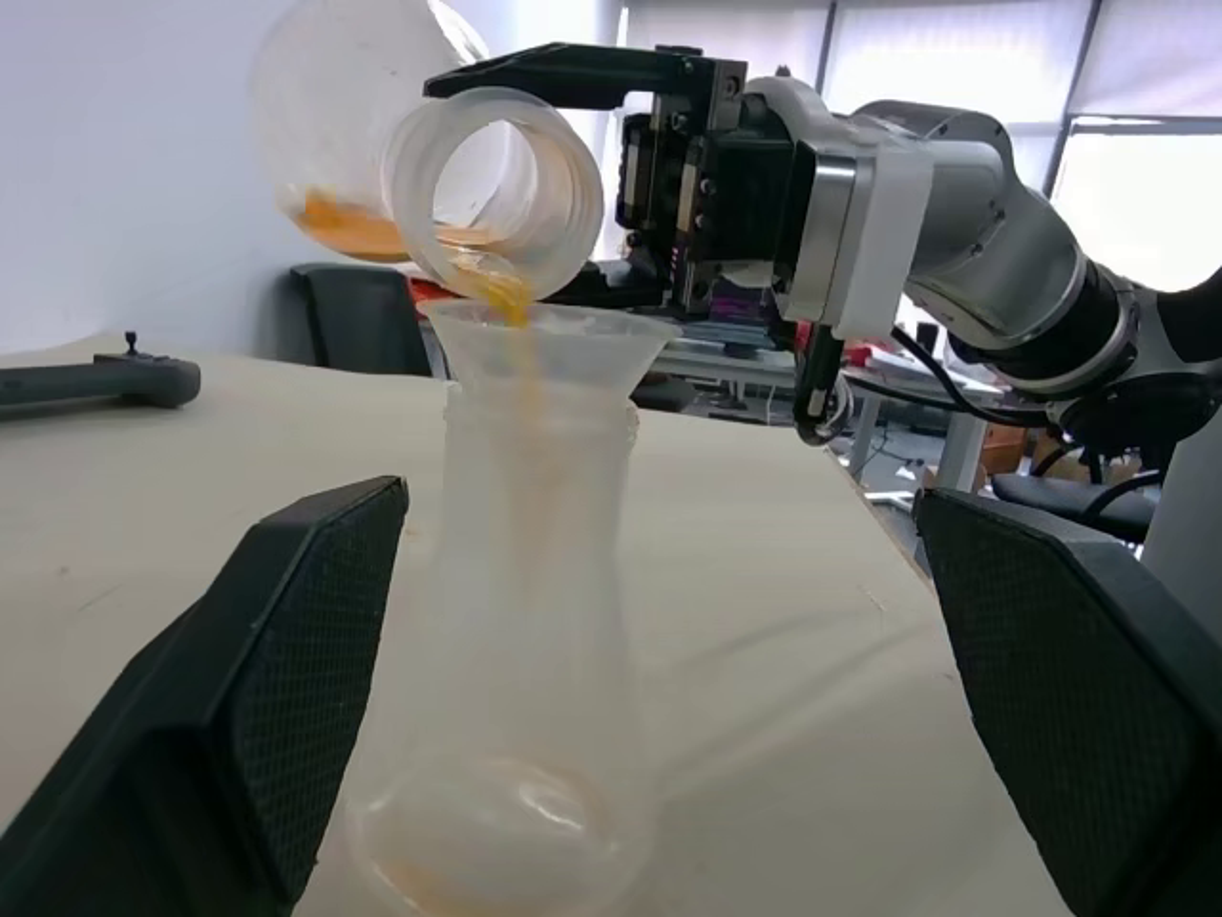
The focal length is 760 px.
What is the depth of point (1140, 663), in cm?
6.1
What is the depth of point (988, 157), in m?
0.245
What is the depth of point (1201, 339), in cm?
30.5
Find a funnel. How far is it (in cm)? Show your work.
Location: (579, 339)
Edge pixels: (444, 347), (655, 358)
Size in the image = sqrt((655 - 444)^2 + (358 - 347)^2) = 211 px
Physical size: about 4.2 cm
Depth = focal length * physical size / size in the image = 760 * 4.2 / 211 = 15.1 cm
